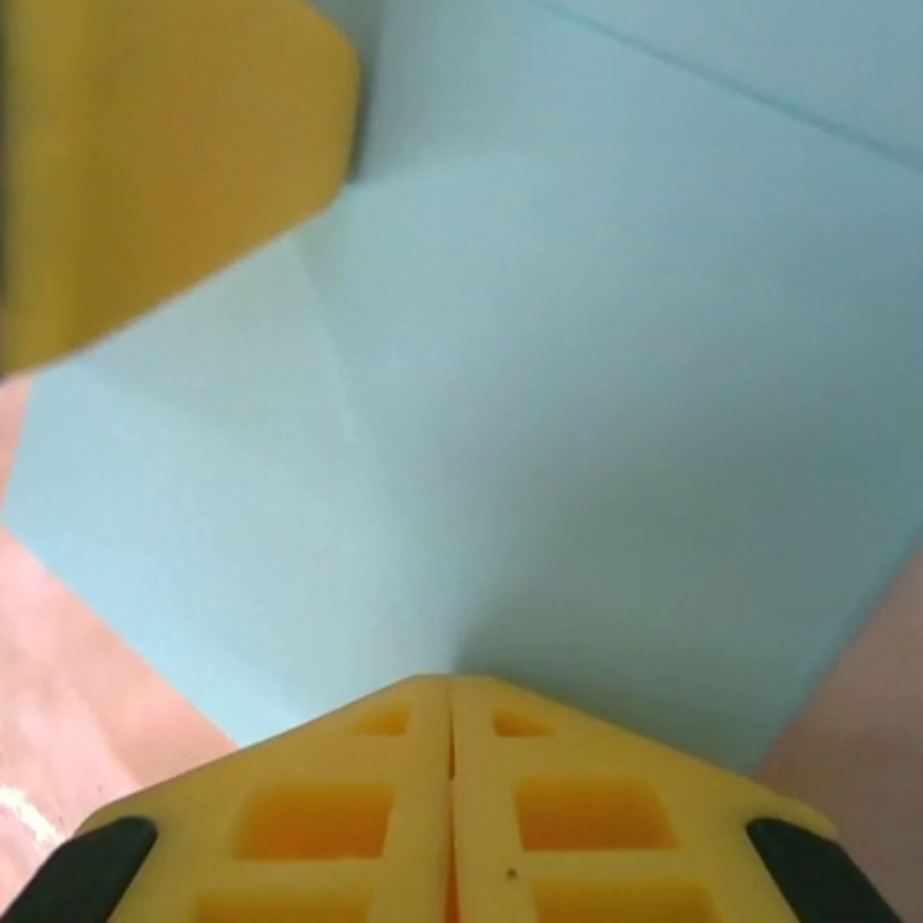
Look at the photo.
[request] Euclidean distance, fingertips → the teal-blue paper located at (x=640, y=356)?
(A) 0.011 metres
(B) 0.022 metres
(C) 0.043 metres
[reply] C
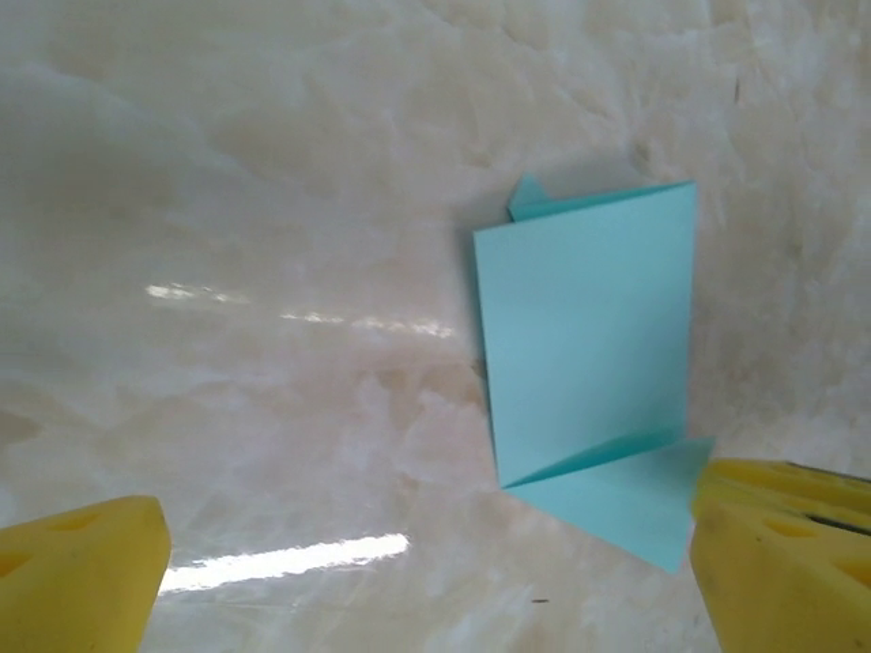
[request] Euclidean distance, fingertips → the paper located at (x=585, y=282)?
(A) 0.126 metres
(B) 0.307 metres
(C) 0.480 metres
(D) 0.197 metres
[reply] A
